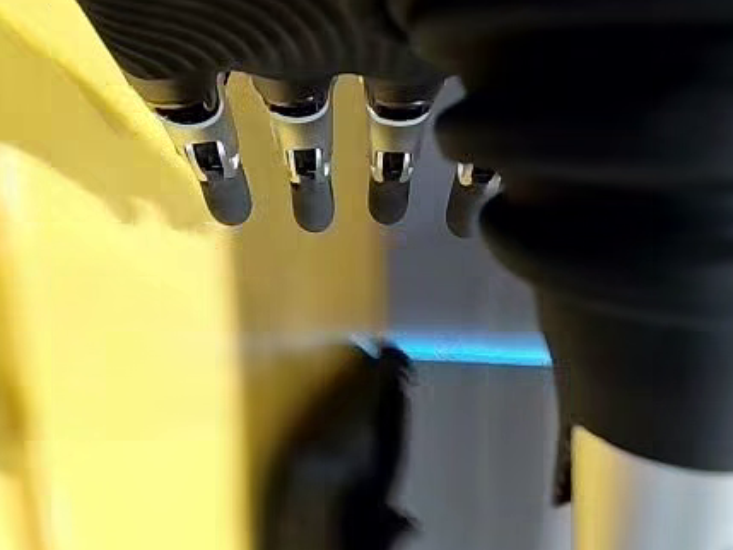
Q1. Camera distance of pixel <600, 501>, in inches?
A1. Looks like 2.5 in.

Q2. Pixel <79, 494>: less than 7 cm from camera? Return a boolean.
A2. False

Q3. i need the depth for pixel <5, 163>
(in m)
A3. The depth is 0.108 m.

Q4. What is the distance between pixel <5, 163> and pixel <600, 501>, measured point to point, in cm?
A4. About 12.1 cm, straight-line.

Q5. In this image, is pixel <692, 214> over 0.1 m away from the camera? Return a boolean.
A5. False

